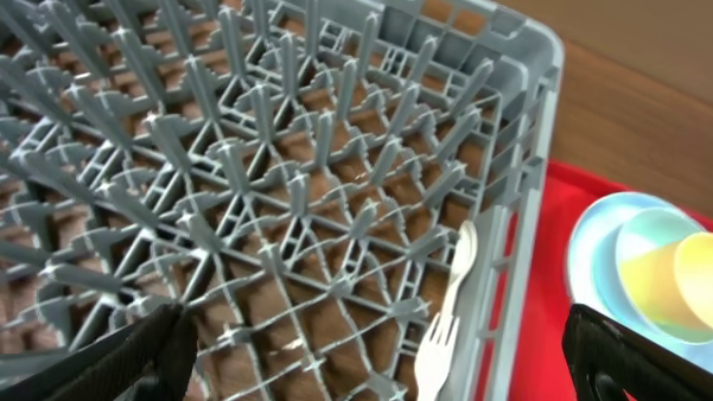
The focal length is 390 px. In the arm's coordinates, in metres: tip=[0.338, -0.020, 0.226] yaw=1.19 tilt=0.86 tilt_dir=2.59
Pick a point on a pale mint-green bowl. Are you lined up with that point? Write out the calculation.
Pale mint-green bowl: at (642, 230)
Going straight down, the gripper lands at: (321, 339)
Gap right in the picture ≈ 0.296 m
Gap up in the picture ≈ 0.098 m
Picture right, in the arm's axes = (cos(yaw), sin(yaw)) = (cos(1.19), sin(1.19)) = (0.372, 0.928)
Picture up, in the arm's axes = (-sin(yaw), cos(yaw)) = (-0.928, 0.372)
Move = gap right × picture right + gap up × picture up = 0.296 × (0.372, 0.928) + 0.098 × (-0.928, 0.372) = (0.019, 0.311) m
Target = tip + move = (0.338, -0.020) + (0.019, 0.311) = (0.357, 0.291) m
Distance to move = √(0.019² + 0.311²) = 0.312 m
Lined up (within 0.02 m)? 0.312 ≥ 0.02, so no
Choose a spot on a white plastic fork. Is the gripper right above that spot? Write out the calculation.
White plastic fork: at (449, 318)
Going straight down, the gripper lands at: (321, 339)
Gap right in the picture ≈ 0.094 m
Gap up in the picture ≈ 0.015 m
Picture right, in the arm's axes = (cos(yaw), sin(yaw)) = (cos(1.19), sin(1.19)) = (0.372, 0.928)
Picture up, in the arm's axes = (-sin(yaw), cos(yaw)) = (-0.928, 0.372)
Move = gap right × picture right + gap up × picture up = 0.094 × (0.372, 0.928) + 0.015 × (-0.928, 0.372) = (0.021, 0.093) m
Target = tip + move = (0.338, -0.020) + (0.021, 0.093) = (0.359, 0.073) m
Distance to move = √(0.021² + 0.093²) = 0.095 m
Lined up (within 0.02 m)? 0.095 ≥ 0.02, so no
